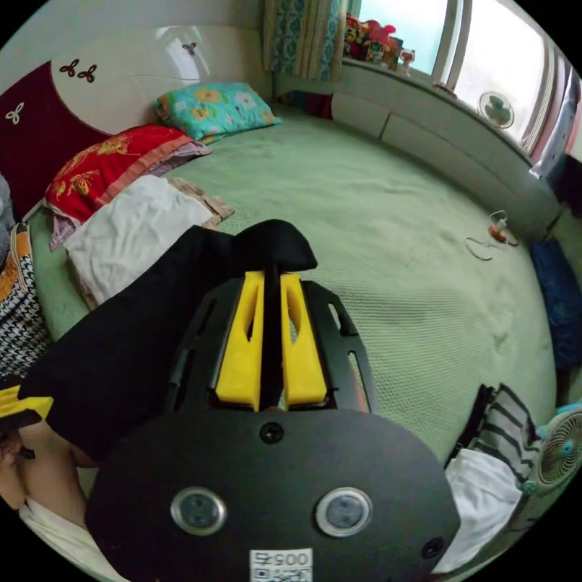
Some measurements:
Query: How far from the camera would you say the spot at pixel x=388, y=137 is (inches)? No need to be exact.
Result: Roughly 40 inches.
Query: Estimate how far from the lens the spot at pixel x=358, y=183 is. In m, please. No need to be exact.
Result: Roughly 0.66 metres.
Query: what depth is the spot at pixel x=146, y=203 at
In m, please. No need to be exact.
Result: Roughly 0.40 metres.
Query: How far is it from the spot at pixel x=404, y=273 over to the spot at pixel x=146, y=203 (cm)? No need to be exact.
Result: Roughly 67 centimetres.
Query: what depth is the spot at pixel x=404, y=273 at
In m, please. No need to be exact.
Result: Roughly 0.45 metres.
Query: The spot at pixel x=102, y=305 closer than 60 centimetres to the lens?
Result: Yes.
